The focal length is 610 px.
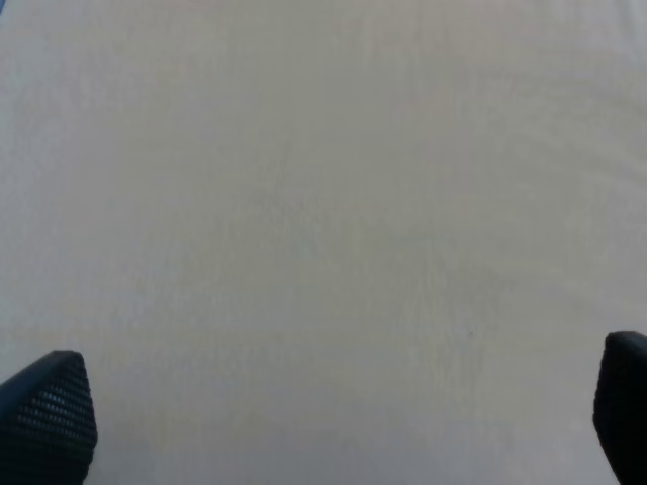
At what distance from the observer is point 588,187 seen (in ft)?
1.454

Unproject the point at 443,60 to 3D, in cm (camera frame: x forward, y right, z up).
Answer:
(51.4, 9.7, 15.3)

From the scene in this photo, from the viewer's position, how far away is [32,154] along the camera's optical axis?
45.7 cm

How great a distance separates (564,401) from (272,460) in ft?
0.561

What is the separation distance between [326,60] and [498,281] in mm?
237

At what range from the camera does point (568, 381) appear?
0.367m

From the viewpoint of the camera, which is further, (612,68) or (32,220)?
(612,68)

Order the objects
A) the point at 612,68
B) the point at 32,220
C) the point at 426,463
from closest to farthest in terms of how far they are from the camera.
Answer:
the point at 426,463, the point at 32,220, the point at 612,68

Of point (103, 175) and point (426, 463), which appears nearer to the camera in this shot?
point (426, 463)

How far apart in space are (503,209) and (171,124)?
25.5cm

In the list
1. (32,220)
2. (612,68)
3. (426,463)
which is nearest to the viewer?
(426,463)

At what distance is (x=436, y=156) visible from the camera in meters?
0.460

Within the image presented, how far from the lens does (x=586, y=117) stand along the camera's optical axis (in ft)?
1.572

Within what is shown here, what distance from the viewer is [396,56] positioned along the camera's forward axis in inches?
20.36

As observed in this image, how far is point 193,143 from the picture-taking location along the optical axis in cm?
46.4

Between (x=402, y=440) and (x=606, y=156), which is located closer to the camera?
(x=402, y=440)

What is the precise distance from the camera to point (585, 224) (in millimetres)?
426

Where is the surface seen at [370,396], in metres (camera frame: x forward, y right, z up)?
(0.362, 0.026, -0.090)

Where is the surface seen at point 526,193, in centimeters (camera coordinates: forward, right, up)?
(44.1, 14.2, 3.6)

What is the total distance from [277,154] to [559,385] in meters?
0.248

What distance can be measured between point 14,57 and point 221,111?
0.604 feet

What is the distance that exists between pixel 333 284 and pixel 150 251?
0.125 meters

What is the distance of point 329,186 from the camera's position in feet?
1.455
